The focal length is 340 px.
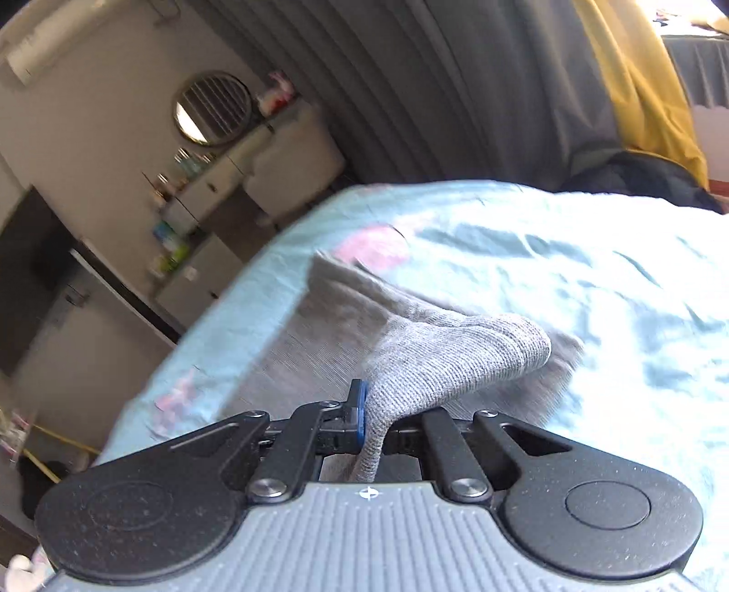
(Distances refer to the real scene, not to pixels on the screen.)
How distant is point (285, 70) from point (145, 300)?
1.27 meters

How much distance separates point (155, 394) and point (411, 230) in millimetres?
504

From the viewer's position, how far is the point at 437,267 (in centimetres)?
29.6

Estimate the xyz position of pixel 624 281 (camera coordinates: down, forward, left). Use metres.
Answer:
(-0.020, 0.179, -0.167)

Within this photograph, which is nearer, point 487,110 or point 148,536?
point 148,536

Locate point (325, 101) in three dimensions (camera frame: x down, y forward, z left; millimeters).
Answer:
(-952, 1341, 199)

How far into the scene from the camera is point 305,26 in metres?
0.99

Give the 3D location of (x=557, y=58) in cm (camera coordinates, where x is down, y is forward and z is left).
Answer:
(-59.2, 54.4, -43.9)

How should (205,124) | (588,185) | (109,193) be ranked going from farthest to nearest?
(205,124), (109,193), (588,185)

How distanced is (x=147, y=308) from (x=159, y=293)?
200 millimetres

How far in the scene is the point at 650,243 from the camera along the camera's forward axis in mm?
186

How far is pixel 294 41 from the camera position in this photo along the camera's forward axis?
110.0 cm

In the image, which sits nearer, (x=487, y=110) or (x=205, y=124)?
(x=487, y=110)

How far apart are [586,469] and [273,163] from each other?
1.32 metres

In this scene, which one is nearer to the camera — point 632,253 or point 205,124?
point 632,253

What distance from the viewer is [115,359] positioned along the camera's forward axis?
150.9cm

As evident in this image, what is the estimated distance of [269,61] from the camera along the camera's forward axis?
1.35 metres

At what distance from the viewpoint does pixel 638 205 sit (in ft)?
0.72

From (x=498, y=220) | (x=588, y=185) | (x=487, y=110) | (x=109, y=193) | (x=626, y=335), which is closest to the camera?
(x=626, y=335)

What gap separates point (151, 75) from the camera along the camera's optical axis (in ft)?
3.95

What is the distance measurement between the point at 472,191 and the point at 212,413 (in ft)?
1.27

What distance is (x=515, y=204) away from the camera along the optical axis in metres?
0.32

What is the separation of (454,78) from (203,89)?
1365 millimetres
